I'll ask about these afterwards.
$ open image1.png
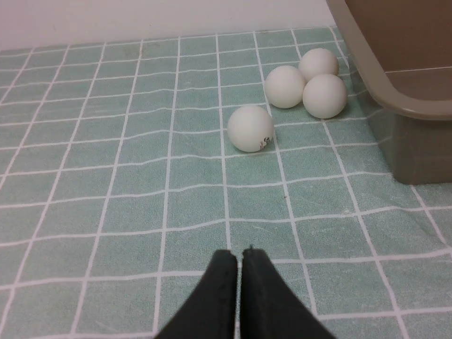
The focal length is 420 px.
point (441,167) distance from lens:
30.7 cm
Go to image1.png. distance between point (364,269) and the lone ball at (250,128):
14.4 cm
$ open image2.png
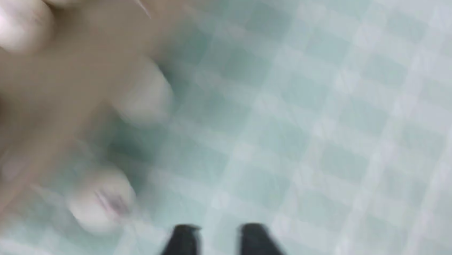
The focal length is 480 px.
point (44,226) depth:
31.6 cm
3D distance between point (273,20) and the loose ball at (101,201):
17.5 cm
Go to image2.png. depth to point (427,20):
37.0 cm
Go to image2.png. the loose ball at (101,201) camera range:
28.6 cm
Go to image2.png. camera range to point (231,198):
33.6 cm
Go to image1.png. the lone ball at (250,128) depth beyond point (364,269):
8.2 cm
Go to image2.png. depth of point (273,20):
35.2 cm
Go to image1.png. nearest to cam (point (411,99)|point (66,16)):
Point (411,99)
